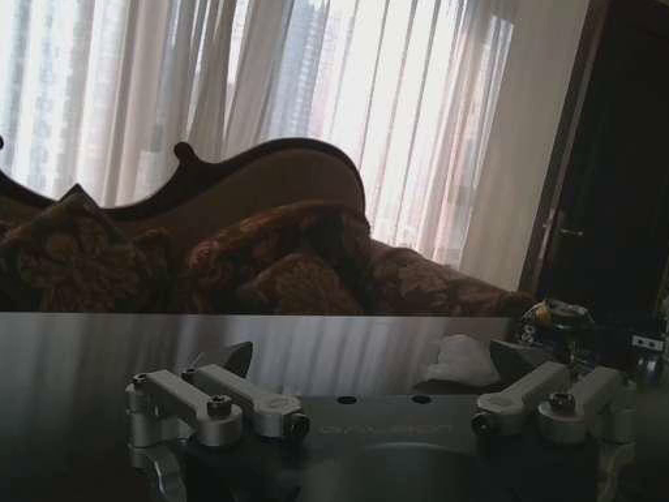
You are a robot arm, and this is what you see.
The camera is separated from the paper located at <462, 359> by two feet.
The spot at pixel <371, 52> has a depth from the camera of nine feet.
From where the picture was taken, the spot at pixel <475, 197> is about nine feet away.
In camera coordinates, the spot at pixel <564, 47> has a depth of eight feet.
The nearer to the camera, of the spot at pixel <303, 297> and the spot at pixel <209, 73>, is the spot at pixel <303, 297>.
